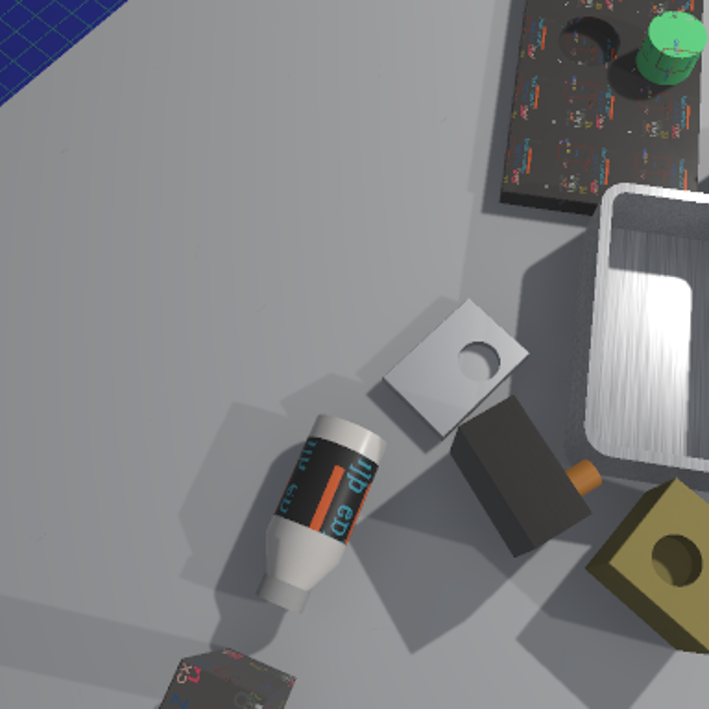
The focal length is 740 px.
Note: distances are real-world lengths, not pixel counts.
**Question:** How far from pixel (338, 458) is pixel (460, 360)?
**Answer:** 11.8 centimeters.

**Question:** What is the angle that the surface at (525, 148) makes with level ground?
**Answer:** 0 degrees.

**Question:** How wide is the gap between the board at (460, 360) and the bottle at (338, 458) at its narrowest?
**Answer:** 3.2 centimeters.

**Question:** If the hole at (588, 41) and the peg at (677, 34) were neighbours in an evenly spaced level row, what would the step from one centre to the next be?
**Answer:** 6.0 centimeters.

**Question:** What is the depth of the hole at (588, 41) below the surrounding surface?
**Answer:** 1.2 centimeters.

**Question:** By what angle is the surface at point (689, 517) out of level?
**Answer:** 0 degrees.

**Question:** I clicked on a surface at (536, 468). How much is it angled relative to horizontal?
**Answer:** 0 degrees.

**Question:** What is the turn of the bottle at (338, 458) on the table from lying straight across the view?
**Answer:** 67 degrees.

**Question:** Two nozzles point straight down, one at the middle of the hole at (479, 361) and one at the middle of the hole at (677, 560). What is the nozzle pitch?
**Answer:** 16.6 centimeters.

